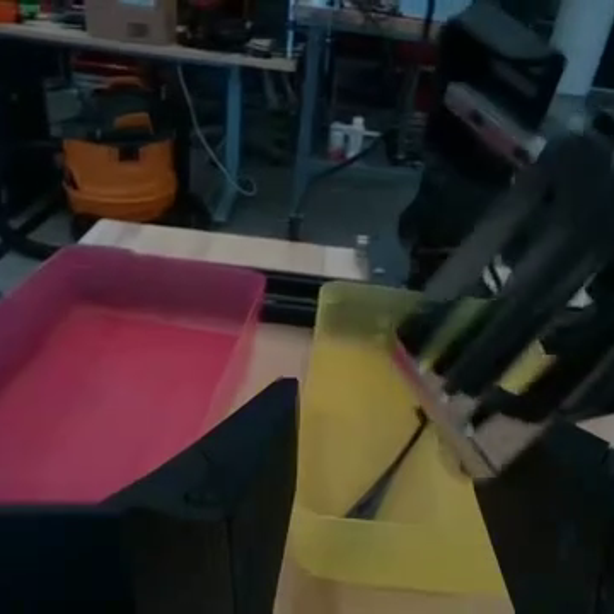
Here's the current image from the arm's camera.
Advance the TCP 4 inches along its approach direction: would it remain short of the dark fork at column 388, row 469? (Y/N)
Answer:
Y
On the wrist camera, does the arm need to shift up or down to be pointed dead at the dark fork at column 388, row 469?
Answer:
Down
